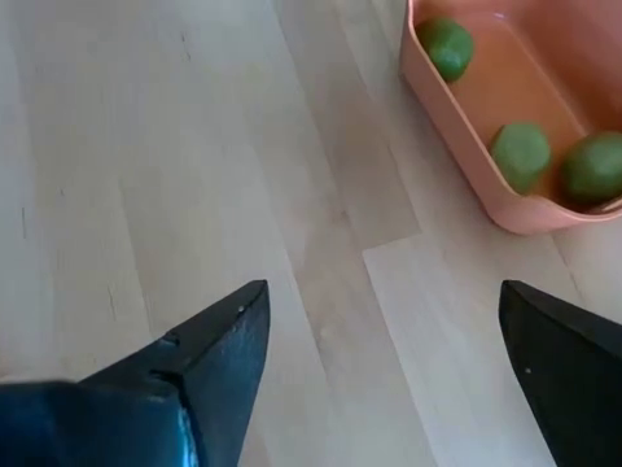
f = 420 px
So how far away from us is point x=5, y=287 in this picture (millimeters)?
The depth is 263 mm.
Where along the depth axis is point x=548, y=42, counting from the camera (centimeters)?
Somewhere near 31.9 cm.
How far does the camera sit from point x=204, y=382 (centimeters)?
That's 6.9 cm.
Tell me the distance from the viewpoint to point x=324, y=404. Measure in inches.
The depth is 9.9 in.
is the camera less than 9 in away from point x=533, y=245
No
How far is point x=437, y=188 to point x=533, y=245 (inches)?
Estimated: 3.1 in.
